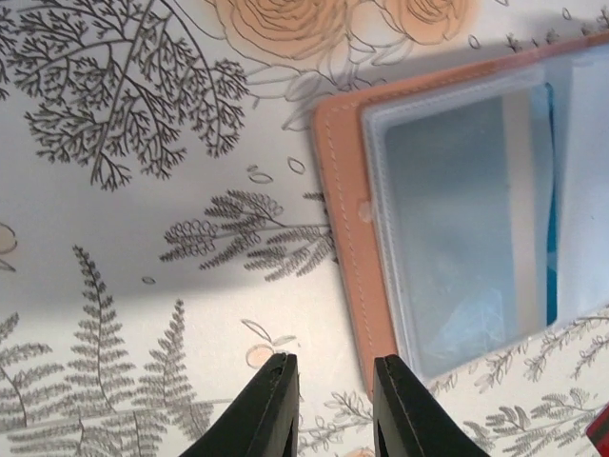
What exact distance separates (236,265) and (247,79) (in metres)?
0.049

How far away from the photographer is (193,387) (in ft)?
0.401

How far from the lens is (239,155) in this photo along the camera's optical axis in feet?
0.353

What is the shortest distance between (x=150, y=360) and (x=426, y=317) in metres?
0.089

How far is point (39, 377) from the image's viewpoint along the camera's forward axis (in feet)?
0.353

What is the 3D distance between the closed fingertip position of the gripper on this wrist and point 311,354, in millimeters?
38

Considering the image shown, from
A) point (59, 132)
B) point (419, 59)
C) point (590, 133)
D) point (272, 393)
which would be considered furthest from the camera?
point (590, 133)

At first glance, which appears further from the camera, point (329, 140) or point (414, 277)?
point (414, 277)

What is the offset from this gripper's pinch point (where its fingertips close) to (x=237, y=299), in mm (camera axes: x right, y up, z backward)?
(-27, 14, -24)

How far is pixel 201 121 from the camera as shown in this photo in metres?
0.102

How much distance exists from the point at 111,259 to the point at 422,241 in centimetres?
8.9

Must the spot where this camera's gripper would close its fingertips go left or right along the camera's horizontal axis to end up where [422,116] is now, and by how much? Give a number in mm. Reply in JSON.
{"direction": "right", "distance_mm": 26}

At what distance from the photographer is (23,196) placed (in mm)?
95

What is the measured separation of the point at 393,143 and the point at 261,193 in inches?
1.59

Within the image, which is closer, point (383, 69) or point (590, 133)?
point (383, 69)

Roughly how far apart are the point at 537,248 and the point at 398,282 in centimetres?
5.9

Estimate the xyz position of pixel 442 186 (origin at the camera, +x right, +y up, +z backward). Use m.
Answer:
(0.043, 0.013, -0.126)

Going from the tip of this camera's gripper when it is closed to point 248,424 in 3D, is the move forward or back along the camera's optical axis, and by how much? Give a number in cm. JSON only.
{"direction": "back", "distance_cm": 3.3}

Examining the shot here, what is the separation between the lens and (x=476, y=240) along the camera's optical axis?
13.7 centimetres

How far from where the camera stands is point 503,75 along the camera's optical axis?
0.123 meters

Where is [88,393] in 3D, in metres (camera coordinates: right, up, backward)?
(-0.058, -0.044, -0.113)

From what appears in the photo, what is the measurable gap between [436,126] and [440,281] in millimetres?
52

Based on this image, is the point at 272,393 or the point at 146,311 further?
the point at 146,311

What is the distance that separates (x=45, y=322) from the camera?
10.4 centimetres

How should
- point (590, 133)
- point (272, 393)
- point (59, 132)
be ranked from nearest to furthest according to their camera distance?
point (272, 393) → point (59, 132) → point (590, 133)

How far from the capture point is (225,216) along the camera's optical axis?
0.364 ft

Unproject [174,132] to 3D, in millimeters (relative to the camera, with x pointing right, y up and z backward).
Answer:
(-31, 23, -101)
